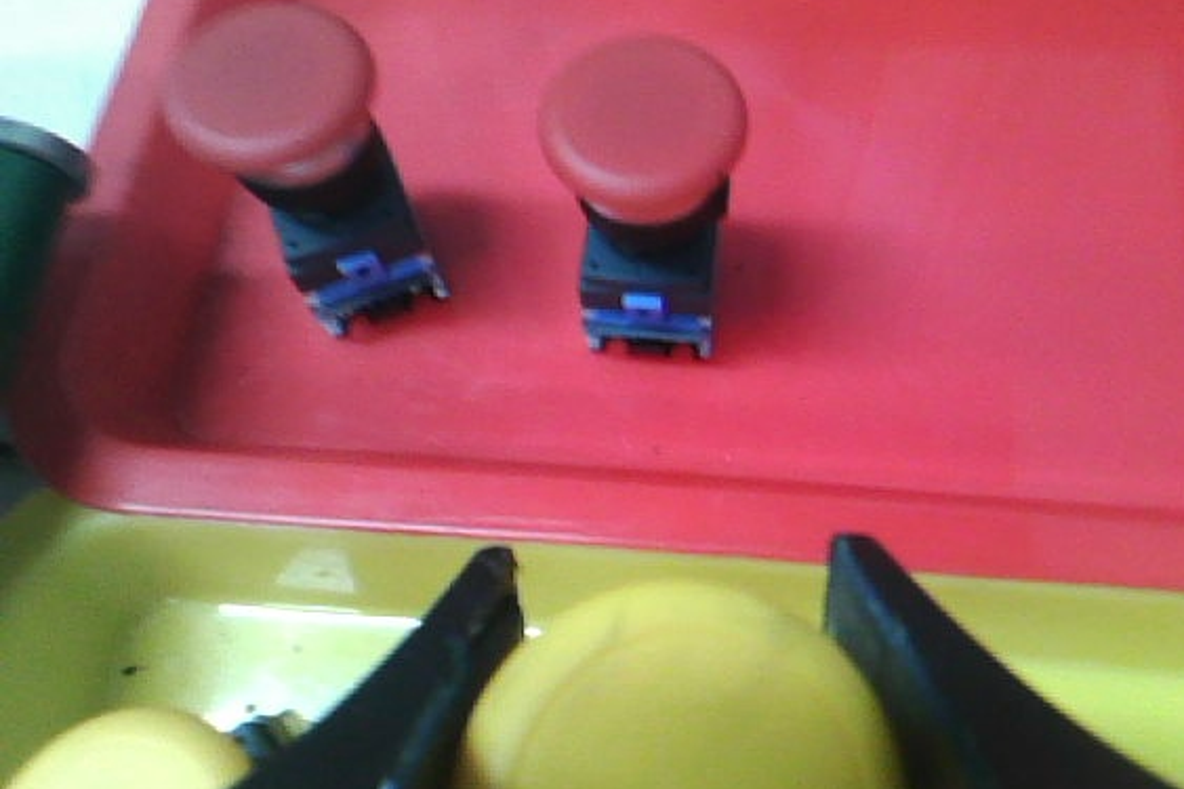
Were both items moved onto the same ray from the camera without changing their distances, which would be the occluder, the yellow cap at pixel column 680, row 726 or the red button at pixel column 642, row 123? the yellow cap
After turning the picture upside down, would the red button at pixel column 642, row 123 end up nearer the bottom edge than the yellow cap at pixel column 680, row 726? yes
